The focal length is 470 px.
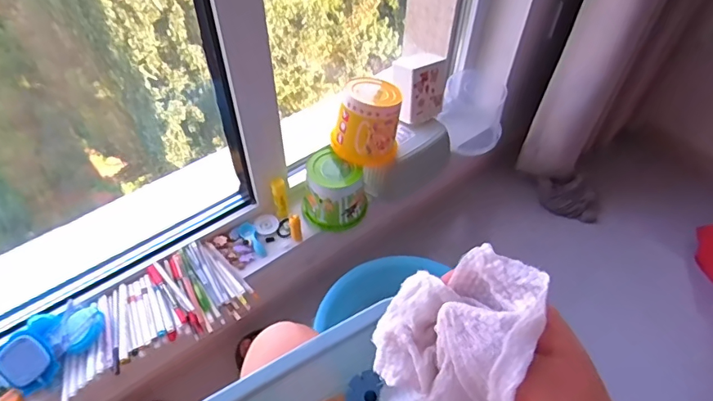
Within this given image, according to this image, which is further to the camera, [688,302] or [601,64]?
[688,302]

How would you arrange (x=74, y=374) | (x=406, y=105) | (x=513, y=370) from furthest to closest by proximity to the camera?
(x=406, y=105)
(x=74, y=374)
(x=513, y=370)

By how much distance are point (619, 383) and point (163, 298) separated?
1.371m

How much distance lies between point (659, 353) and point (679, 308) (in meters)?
0.185

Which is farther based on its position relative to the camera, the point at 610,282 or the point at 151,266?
the point at 610,282

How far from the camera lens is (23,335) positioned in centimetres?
76.9

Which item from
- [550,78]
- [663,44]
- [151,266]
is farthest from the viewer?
[663,44]

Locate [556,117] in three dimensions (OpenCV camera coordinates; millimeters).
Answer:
(516, -214, 1219)

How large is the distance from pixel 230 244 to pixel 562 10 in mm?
870

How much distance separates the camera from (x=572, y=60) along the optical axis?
1.101m

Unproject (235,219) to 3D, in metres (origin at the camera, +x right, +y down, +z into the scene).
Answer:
(-0.250, 0.040, 0.982)

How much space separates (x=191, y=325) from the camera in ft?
2.747

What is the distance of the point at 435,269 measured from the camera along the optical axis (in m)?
0.983

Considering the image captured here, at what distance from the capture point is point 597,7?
0.998m

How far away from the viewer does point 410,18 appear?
1.358 meters

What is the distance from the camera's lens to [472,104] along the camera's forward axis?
1.219 m

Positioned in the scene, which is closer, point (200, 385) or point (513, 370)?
point (513, 370)

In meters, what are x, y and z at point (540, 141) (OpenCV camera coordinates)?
(0.498, -0.160, 1.277)

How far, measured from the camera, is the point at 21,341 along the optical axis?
2.499 ft

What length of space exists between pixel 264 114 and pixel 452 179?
54.4cm

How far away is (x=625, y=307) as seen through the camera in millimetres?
1371

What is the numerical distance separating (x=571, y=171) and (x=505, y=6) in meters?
0.491

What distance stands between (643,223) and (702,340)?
33.4 cm
